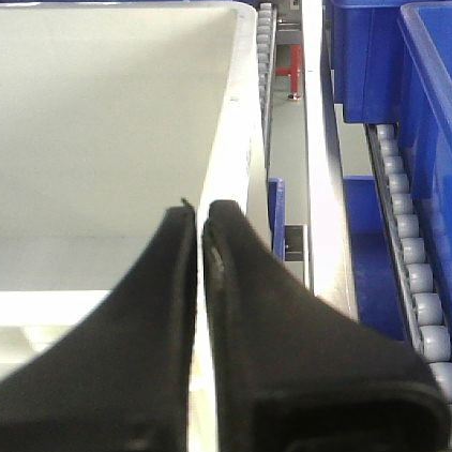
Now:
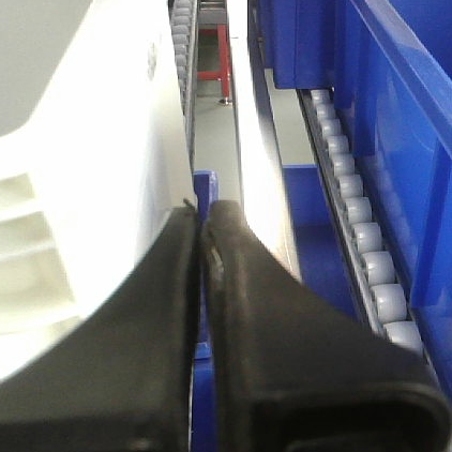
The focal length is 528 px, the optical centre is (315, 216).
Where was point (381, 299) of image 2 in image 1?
[428, 339]
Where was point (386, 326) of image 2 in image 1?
[431, 365]
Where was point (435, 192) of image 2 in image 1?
out of view
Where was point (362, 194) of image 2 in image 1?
[417, 234]
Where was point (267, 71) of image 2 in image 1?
[337, 106]
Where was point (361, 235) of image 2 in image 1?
[414, 275]
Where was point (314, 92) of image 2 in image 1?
[379, 127]
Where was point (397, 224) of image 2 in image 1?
[447, 271]
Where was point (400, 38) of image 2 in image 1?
out of view
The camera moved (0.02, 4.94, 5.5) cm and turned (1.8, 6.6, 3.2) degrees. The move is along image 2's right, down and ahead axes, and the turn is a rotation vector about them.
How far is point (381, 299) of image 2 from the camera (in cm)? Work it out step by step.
Match in image 1: (428, 339)
Lens distortion: small
With the camera's turn undone = (428, 339) rotated by (-1.8, -6.6, -3.2) degrees = (373, 349)
Parallax in y = 349 - 299 = 50 px
Pixels from centre = 349 - 216 = 133 px
Depth = (focal length · move down - pixels from centre · move ahead) / parallax = (528 · 4.94 - 133 · 5.5) / 50 = (2608.32 - 731.5) / 50 = 1876.82 / 50 = 37.5 cm
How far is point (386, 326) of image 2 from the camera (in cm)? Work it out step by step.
Match in image 1: (431, 365)
Lens distortion: small
With the camera's turn undone = (431, 365) rotated by (-1.8, -6.6, -3.2) degrees = (378, 375)
Parallax in y = 375 - 326 = 49 px
Pixels from centre = 375 - 216 = 159 px
Depth = (focal length · move down - pixels from centre · move ahead) / parallax = (528 · 4.94 - 159 · 5.5) / 49 = (2608.32 - 874.5) / 49 = 1733.82 / 49 = 35.4 cm
